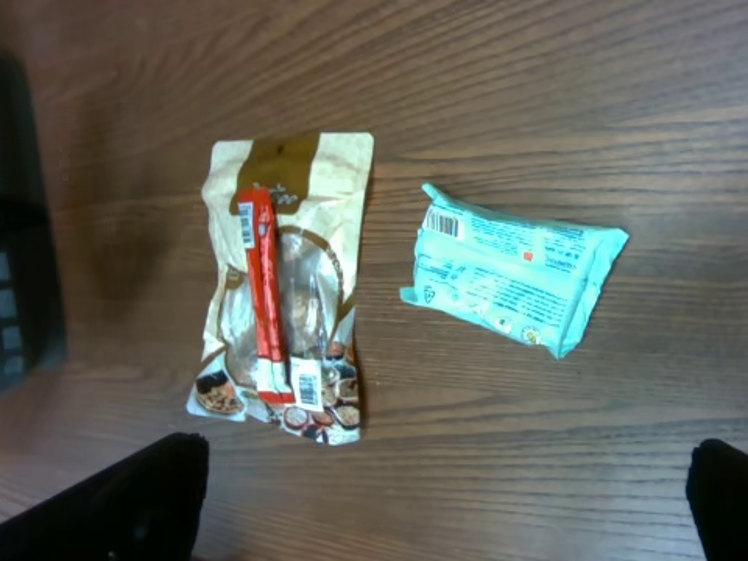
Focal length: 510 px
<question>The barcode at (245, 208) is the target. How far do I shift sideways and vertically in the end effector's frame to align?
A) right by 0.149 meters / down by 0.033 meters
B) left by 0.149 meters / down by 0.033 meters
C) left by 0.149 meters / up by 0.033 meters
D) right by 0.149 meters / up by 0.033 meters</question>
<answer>B)</answer>
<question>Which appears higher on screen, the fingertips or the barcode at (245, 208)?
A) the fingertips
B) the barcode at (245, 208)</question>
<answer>B)</answer>
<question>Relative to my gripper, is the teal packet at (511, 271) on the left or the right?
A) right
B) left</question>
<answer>A)</answer>
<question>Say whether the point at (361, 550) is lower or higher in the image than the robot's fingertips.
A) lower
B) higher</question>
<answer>A)</answer>
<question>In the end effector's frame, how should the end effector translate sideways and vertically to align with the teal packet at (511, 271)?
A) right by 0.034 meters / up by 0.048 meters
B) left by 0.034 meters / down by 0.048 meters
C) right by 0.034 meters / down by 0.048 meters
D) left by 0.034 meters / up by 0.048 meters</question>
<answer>C)</answer>
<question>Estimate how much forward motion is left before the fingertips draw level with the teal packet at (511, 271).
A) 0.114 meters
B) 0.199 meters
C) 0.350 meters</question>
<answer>B)</answer>
